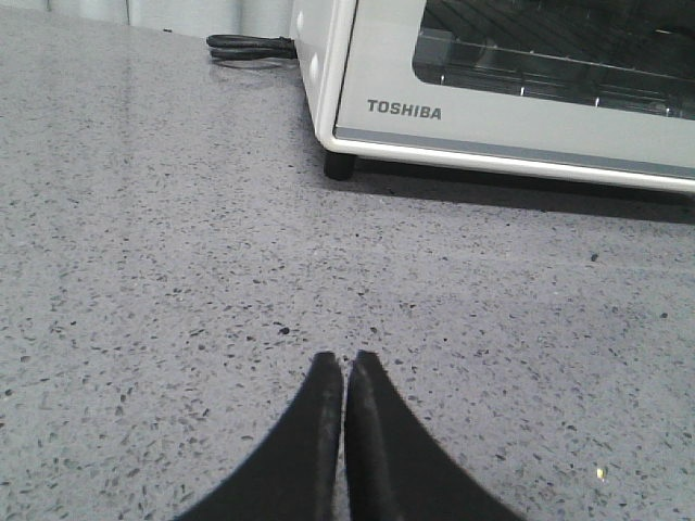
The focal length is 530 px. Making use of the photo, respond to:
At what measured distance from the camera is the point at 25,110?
0.33 meters

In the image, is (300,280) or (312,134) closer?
(300,280)

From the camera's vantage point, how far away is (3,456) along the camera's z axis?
14.7 centimetres

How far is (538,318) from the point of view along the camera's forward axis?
234mm

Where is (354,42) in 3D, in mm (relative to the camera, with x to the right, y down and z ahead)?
(3, -95, 260)

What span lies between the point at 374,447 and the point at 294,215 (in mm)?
207

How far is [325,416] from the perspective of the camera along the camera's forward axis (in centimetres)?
8.5

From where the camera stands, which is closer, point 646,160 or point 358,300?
point 358,300

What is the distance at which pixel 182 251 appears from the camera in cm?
23.6

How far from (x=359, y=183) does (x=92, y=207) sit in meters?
0.14

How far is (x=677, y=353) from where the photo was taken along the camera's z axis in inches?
8.96

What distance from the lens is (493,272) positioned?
25.9cm

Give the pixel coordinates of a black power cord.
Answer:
(251, 46)

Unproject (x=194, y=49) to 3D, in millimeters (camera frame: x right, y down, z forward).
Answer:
(-142, -177, 502)

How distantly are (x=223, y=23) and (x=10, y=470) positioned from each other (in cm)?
49.1

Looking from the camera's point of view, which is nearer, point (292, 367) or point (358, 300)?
point (292, 367)

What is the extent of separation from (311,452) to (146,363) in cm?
12.4

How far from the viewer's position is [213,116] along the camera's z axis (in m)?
0.37
